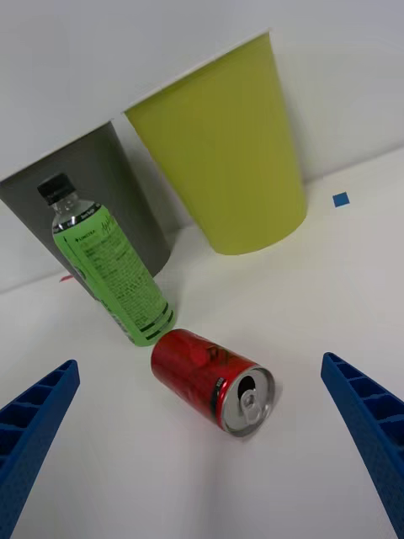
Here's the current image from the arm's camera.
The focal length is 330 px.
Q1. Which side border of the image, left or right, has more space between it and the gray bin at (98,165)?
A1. Right

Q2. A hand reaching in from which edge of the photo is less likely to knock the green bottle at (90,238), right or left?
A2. Right

